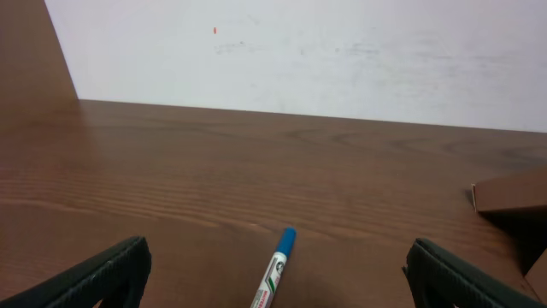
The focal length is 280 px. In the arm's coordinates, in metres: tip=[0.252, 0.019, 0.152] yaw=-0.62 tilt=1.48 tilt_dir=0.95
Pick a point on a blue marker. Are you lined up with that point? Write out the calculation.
Blue marker: at (270, 281)
Going straight down, the gripper lands: below the picture
Error right in the picture ≈ 0.000 m
Error up in the picture ≈ 0.092 m
Picture right, in the arm's axes = (cos(yaw), sin(yaw)) = (cos(-0.62), sin(-0.62)) = (0.814, -0.581)
Picture up, in the arm's axes = (-sin(yaw), cos(yaw)) = (0.581, 0.814)
Move = error right × picture right + error up × picture up = 0.000 × (0.814, -0.581) + 0.092 × (0.581, 0.814) = (0.053, 0.075) m
New position = tip + move = (0.252, 0.019) + (0.053, 0.075) = (0.305, 0.094) m
Distance to move = √(0.053² + 0.075²) = 0.092 m
Lined up (within 0.02 m)? 0.092 ≥ 0.02, so no
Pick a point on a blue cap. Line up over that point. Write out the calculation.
Blue cap: at (284, 248)
Going straight down, the gripper lands: below the picture
Error right in the picture ≈ 0.013 m
Error up in the picture ≈ 0.132 m
Picture right, in the arm's axes = (cos(yaw), sin(yaw)) = (cos(-0.62), sin(-0.62)) = (0.814, -0.581)
Picture up, in the arm's axes = (-sin(yaw), cos(yaw)) = (0.581, 0.814)
Move = error right × picture right + error up × picture up = 0.013 × (0.814, -0.581) + 0.132 × (0.581, 0.814) = (0.087, 0.100) m
New position = tip + move = (0.252, 0.019) + (0.087, 0.100) = (0.339, 0.119) m
Distance to move = √(0.087² + 0.100²) = 0.133 m
Lined up before moving (within 0.02 m)? 0.133 ≥ 0.02, so no
